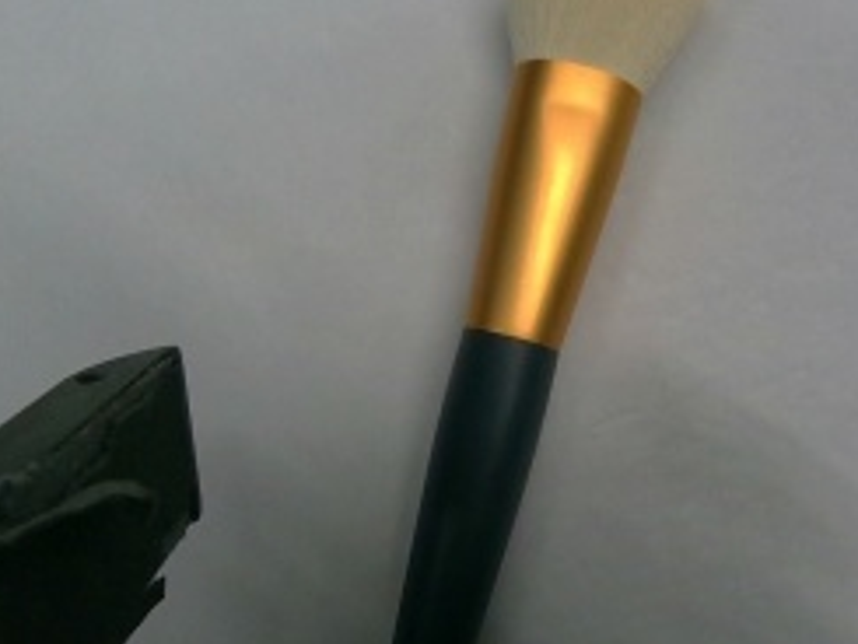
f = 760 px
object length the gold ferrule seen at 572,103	4.7 cm
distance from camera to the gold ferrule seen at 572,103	12.7 cm
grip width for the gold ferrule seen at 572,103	2.0 cm
